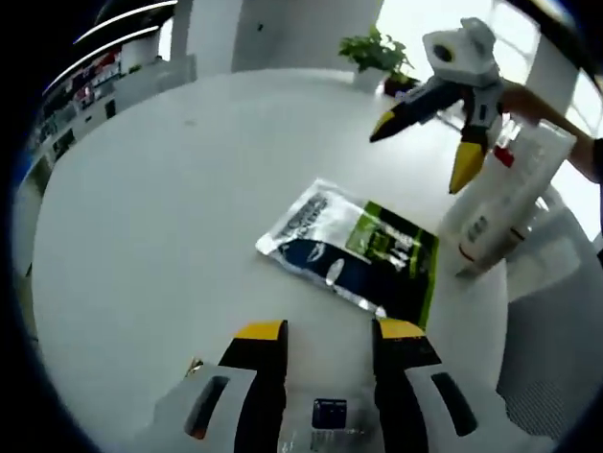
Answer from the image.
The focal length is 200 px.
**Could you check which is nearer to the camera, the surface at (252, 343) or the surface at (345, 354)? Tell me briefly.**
the surface at (252, 343)

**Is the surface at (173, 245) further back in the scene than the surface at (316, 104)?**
No

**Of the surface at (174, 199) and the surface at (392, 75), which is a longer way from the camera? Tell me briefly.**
The farther one is the surface at (392, 75).

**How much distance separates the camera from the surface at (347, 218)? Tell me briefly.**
I'd estimate 193 millimeters.

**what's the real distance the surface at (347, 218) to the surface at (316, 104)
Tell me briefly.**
Around 392 millimeters.

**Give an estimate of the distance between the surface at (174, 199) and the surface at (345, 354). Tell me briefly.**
Best guess: 215 millimeters.

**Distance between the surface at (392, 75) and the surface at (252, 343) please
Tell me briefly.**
Estimated: 1137 millimeters.

